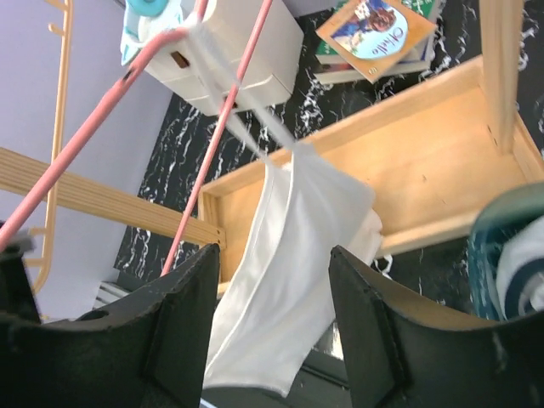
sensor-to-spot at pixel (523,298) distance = 38.3 cm
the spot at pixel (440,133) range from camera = 52.5 cm
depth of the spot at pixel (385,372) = 7.0 cm
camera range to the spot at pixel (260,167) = 65.8 cm
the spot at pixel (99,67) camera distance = 83.9 cm
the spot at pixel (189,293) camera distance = 9.7 cm
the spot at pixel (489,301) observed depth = 37.0 cm
